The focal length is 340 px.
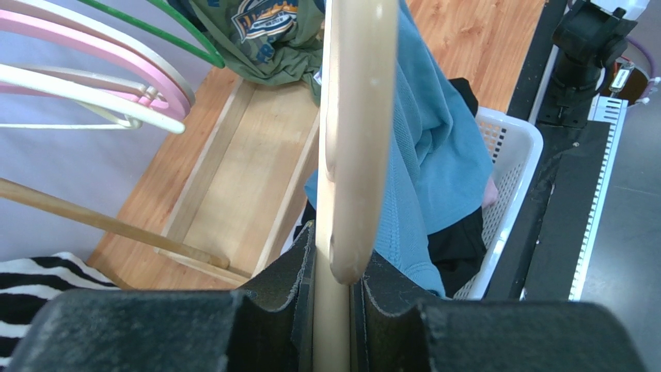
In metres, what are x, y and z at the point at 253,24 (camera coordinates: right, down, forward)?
(-0.156, -0.315, 0.634)

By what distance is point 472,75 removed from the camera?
639 mm

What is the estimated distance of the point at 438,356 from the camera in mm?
30

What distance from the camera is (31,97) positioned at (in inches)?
22.31

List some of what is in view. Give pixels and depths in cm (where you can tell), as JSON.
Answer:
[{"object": "hanger", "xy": [353, 139]}, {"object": "blue fabric", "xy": [435, 155], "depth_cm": 42.5}]

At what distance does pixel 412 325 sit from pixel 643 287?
57.6 cm

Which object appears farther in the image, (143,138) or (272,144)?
(143,138)

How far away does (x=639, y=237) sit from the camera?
460 mm

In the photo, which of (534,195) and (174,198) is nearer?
(534,195)

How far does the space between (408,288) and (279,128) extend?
2.190 ft

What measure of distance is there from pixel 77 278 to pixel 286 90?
1.783 feet

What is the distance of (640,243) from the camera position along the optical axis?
45.7cm

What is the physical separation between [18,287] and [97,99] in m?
0.49

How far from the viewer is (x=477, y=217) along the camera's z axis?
17.03 inches

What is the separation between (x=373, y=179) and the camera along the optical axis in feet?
0.21

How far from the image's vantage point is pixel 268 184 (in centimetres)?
66.8

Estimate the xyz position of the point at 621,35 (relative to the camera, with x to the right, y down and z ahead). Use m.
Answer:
(0.383, -0.205, 0.444)

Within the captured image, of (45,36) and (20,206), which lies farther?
(20,206)
